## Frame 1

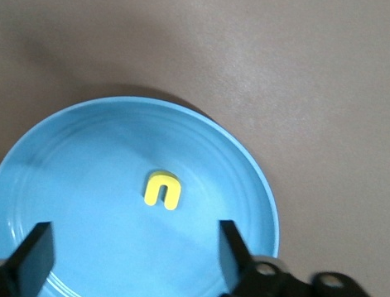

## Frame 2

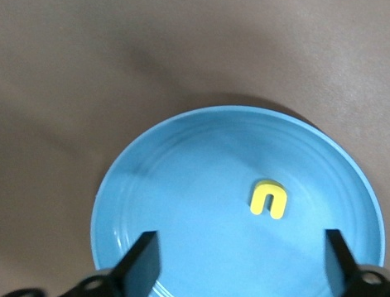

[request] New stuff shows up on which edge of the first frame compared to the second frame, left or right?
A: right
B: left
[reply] A
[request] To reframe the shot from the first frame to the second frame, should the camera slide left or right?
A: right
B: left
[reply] B
